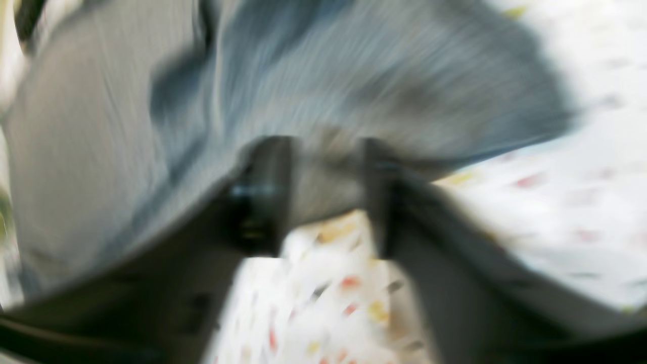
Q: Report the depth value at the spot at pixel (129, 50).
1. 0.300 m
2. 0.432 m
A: 1
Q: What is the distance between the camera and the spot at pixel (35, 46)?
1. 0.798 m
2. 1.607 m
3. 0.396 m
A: 3
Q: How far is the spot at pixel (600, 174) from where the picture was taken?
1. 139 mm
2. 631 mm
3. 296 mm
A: 1
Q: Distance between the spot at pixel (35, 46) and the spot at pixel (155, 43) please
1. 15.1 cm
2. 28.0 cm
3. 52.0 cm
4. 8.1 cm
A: 2
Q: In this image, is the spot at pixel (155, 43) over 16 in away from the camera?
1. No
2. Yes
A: 1
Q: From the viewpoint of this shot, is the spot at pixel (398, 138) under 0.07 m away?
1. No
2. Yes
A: 1
